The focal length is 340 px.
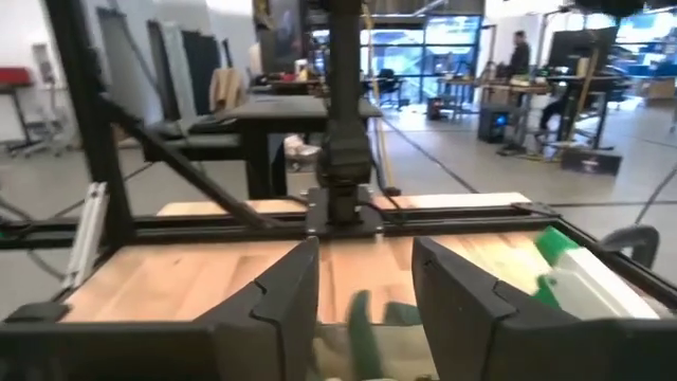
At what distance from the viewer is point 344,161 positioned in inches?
20.08

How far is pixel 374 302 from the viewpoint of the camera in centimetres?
41.0

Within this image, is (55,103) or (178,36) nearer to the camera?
(55,103)

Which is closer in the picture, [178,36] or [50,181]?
[50,181]

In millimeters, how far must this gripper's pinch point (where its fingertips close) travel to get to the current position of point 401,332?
83

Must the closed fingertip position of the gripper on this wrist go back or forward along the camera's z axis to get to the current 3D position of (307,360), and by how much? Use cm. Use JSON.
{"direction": "back", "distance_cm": 2.6}

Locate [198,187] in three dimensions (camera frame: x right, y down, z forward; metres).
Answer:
(-0.211, -0.005, 0.526)

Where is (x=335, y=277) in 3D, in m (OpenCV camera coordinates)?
(0.001, 0.116, 0.458)

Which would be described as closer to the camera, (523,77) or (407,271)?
(407,271)

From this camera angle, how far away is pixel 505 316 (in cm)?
6.0

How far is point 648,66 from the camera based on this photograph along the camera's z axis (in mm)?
4566

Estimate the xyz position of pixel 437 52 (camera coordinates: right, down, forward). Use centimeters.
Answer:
(153.4, -208.7, 512.2)

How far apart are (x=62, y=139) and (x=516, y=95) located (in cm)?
551.1

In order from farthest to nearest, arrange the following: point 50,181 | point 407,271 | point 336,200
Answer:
point 50,181 → point 336,200 → point 407,271

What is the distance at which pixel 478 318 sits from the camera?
6.8cm

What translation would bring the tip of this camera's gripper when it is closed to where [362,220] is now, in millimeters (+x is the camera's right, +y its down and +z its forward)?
(34, 30, 459)

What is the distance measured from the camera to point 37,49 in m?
3.843

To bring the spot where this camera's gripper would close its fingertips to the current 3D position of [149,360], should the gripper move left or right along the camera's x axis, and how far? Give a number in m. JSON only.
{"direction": "left", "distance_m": 0.030}

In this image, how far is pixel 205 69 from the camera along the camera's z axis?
15.520 ft

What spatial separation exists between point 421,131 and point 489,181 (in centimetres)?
208.6

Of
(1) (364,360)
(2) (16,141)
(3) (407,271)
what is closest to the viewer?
(1) (364,360)

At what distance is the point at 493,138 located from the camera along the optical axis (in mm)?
4497

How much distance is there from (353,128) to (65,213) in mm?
2946

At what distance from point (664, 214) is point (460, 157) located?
1868 millimetres

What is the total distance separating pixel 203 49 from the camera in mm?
4679

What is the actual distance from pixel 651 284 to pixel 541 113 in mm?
4309

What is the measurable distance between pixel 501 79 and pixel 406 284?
15.644ft
